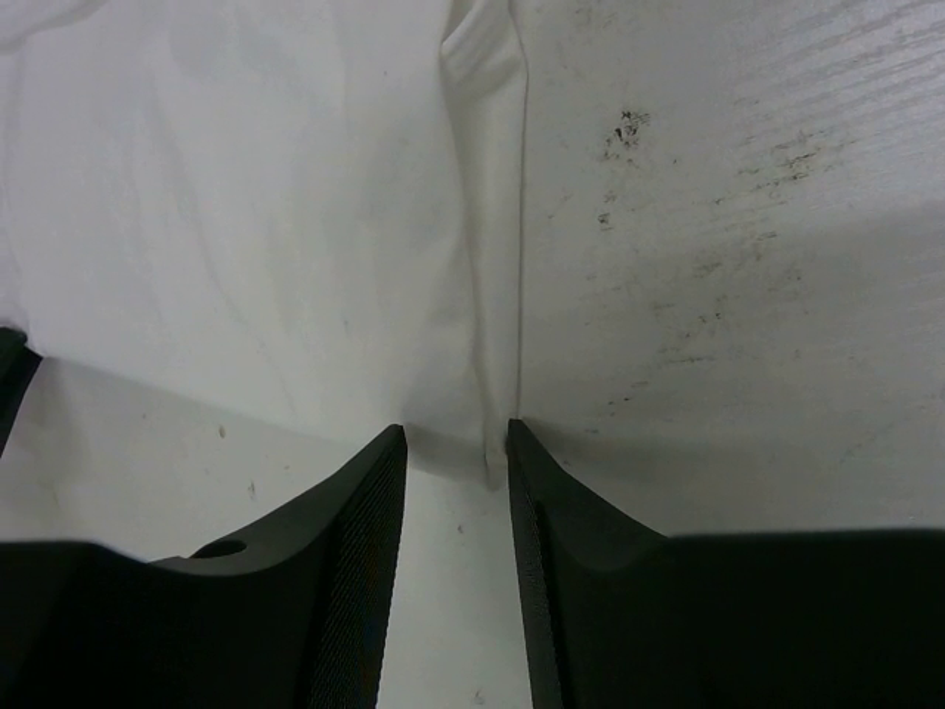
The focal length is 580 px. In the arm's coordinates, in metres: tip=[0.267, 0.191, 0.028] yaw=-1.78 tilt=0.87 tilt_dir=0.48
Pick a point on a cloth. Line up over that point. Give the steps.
Cloth: at (260, 192)
Going straight down, the gripper lands at: (480, 423)
Error right in the image ≈ -0.083 m
Error up in the image ≈ 0.063 m
Image right, in the arm's axes = (cos(yaw), sin(yaw)) = (cos(-1.78), sin(-1.78)) = (-0.208, -0.978)
Image up, in the arm's axes = (-sin(yaw), cos(yaw)) = (0.978, -0.208)
Move = error right × image right + error up × image up = -0.083 × (-0.208, -0.978) + 0.063 × (0.978, -0.208) = (0.079, 0.068) m
Target = tip + move = (0.267, 0.191) + (0.079, 0.068) = (0.346, 0.259) m
Distance to move = √(0.079² + 0.068²) = 0.104 m
Lined up already (within 0.02 m)? 0.104 ≥ 0.02, so no
